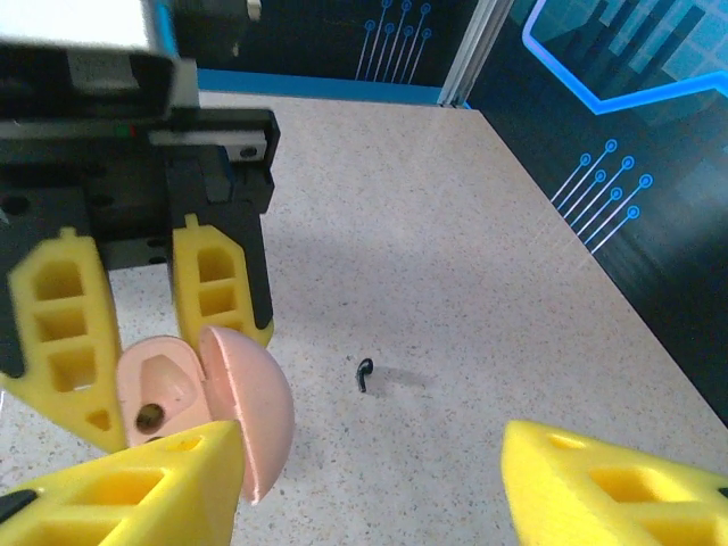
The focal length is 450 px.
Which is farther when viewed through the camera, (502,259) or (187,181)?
(502,259)

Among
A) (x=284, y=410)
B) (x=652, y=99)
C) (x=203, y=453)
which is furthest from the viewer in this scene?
(x=652, y=99)

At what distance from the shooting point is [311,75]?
2.557 feet

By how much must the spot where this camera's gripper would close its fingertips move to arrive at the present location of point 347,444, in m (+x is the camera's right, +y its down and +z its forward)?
(-0.017, 0.110, 0.292)

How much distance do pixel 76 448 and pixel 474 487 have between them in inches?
12.71

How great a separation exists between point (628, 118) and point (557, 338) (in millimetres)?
319

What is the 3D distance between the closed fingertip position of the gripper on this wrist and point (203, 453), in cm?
3.4

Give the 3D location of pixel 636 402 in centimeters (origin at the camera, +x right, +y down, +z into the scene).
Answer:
(30.9, 14.2, 50.4)

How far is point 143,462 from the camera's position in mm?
72

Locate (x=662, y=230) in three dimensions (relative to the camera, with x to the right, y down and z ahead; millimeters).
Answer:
(382, -61, 568)

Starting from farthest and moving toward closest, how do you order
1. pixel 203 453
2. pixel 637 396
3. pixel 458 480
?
1. pixel 637 396
2. pixel 458 480
3. pixel 203 453

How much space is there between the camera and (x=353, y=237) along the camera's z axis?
1.788ft

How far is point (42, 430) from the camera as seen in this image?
1.077 ft

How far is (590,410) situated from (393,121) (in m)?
0.521

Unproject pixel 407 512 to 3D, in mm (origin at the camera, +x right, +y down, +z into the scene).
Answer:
(35, 193, 363)

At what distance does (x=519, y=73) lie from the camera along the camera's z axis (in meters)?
0.758

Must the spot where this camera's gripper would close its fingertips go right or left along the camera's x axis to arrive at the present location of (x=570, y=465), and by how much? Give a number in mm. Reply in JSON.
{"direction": "right", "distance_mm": 31}

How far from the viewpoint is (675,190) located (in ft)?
1.805

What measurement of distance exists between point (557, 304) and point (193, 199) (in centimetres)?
53.4

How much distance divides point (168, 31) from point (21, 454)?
0.359 m

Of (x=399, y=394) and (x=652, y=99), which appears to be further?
(x=652, y=99)

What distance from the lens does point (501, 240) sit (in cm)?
62.1

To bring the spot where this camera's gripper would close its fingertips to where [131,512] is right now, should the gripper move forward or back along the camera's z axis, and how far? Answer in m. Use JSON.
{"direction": "back", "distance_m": 0.035}

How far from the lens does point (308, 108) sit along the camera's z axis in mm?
696

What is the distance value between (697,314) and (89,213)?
641 mm

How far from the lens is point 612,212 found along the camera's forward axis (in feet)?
2.060

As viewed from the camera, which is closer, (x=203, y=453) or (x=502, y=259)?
(x=203, y=453)
